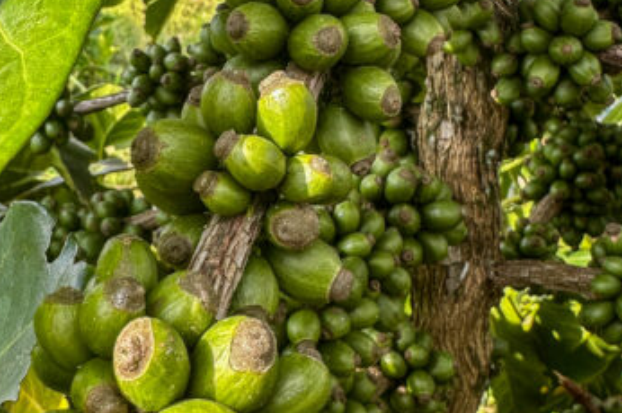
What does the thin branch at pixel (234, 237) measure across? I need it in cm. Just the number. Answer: 0.8
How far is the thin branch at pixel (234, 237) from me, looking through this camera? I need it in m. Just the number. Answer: 0.194
